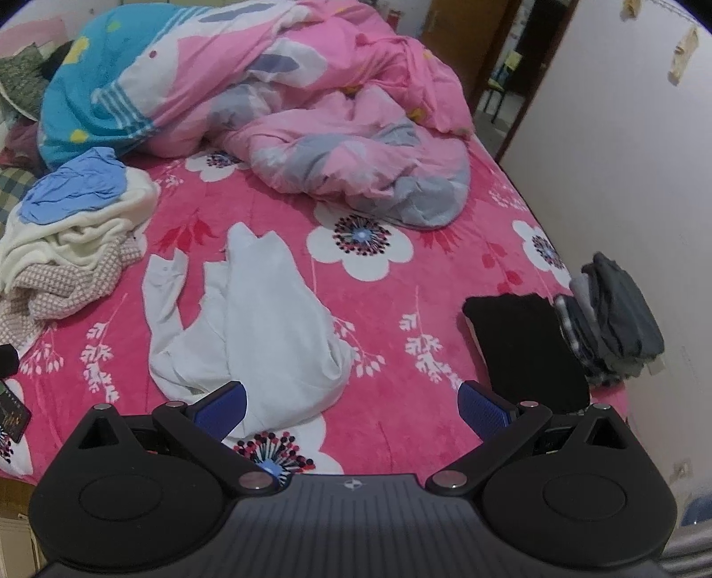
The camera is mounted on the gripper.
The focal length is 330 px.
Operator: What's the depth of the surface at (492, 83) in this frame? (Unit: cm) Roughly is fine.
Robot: ~227 centimeters
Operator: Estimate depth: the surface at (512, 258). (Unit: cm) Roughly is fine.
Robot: ~80 centimeters
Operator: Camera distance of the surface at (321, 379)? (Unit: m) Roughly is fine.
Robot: ~0.46 meters
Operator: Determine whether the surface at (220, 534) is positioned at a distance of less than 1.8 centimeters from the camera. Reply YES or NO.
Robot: NO
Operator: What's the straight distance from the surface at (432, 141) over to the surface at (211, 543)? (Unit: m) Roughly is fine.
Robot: ~1.11 meters
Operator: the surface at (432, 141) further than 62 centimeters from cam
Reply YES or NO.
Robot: YES
